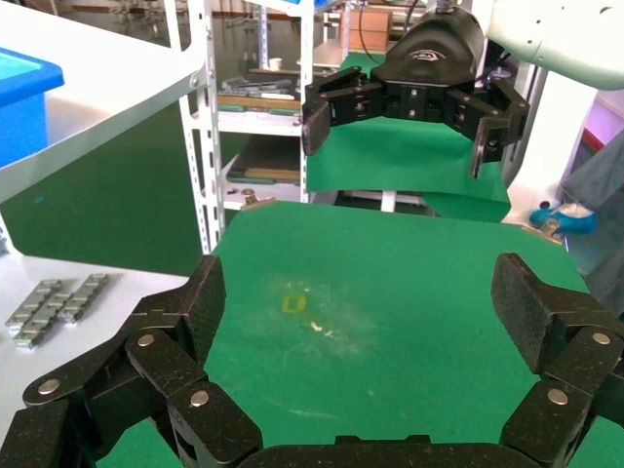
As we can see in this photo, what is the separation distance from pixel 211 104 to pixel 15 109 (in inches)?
13.12

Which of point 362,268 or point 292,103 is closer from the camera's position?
point 362,268

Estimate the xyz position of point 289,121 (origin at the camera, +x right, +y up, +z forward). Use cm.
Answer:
(-8.7, 43.7, 165.5)

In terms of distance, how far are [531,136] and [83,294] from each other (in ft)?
5.73

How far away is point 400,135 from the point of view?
1.37 m

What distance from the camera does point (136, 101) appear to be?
0.44 m

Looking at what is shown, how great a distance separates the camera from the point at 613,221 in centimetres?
238.1

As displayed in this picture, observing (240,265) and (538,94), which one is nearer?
(240,265)

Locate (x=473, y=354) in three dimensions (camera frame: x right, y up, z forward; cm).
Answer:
(20.2, -15.1, 51.9)

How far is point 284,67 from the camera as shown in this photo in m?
2.19

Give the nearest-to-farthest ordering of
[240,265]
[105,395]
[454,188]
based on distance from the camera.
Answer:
[105,395], [240,265], [454,188]

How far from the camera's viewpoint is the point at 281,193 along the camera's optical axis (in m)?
1.85

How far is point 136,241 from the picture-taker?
205.0cm

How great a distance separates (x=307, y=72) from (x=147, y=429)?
1212mm

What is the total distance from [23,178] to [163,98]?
0.22 m

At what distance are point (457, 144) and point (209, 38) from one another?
98.9 centimetres

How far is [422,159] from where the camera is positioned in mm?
1406

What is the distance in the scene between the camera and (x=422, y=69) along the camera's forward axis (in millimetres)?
307

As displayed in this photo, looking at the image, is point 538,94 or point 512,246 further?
point 538,94

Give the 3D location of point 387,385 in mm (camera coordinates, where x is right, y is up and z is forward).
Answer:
(86, -173, 477)

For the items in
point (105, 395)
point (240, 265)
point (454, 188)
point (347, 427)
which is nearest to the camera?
point (105, 395)

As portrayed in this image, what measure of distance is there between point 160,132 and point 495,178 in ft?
8.75

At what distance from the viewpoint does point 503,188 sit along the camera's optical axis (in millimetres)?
1309
